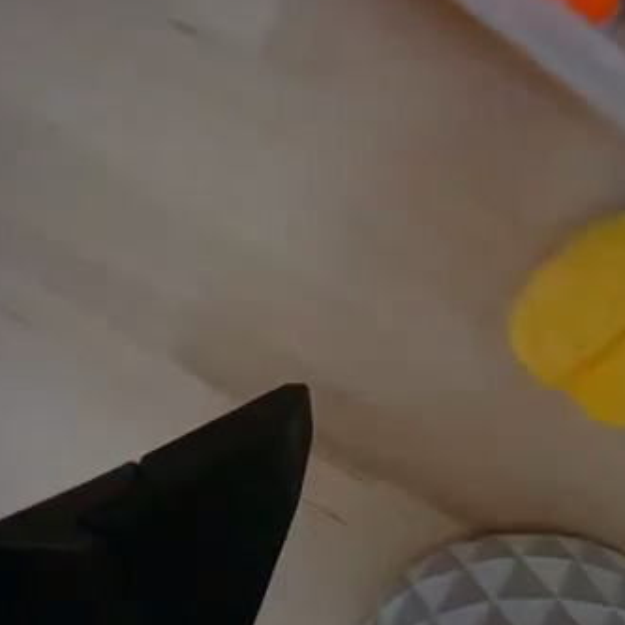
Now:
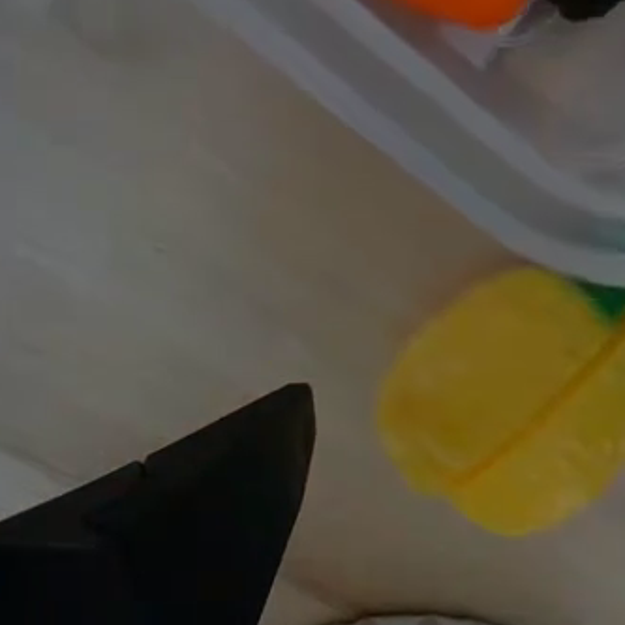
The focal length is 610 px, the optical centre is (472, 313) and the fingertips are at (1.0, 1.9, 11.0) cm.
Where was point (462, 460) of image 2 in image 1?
[579, 357]
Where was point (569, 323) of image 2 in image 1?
out of view
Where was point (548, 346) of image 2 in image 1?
out of view
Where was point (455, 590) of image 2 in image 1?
[568, 508]
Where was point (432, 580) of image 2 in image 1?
[545, 501]
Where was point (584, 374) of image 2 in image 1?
out of view
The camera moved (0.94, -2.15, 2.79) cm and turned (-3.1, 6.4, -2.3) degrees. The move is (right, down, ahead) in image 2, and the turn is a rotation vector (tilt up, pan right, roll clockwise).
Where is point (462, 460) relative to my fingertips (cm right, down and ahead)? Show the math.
In image 1: (579, 357)
Lens distortion: small
Corrected for the turn = (579, 357) rotated by (3.1, -6.4, 2.3) degrees = (508, 326)
Disparity in y = 326 - 460 = -134 px
Pixels from centre = 326 - 313 = 13 px
Depth = (focal length * move down - pixels from centre * move ahead) / disparity = (610 * (-2.15) - 13 * 2.79) / (-134) = (-1311.5 - 36.27) / (-134) = -1347.77 / (-134) = 10.1 cm
Right of the camera = (x - centre x) * depth / focal length = (462 - 472) * 10.1 / 610 = -0.2 cm
Down from the camera = (y - centre y) * depth / focal length = (460 - 313) * 10.1 / 610 = 2.4 cm
Offset = (right, down, depth) - fingertips = (-0.2, 2.4, 10.1) - (1.0, 1.9, 11.0) = (-1.2, 0.5, -0.9) cm
If I closed now, would that point be between the fingertips? yes
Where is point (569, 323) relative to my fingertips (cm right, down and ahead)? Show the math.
In image 1: out of view, so can't triangulate
Depth ≈ 11.1 cm
Right of the camera = (x - centre x) * depth / focal length = (569 - 472) * 11.1 / 610 = 1.8 cm
Down from the camera = (y - centre y) * depth / focal length = (323 - 313) * 11.1 / 610 = 0.2 cm
Offset = (right, down, depth) - fingertips = (1.8, 0.2, 11.1) - (1.0, 1.9, 11.0) = (0.8, -1.7, 0.1) cm
If I closed now, would that point be between the fingertips? maybe
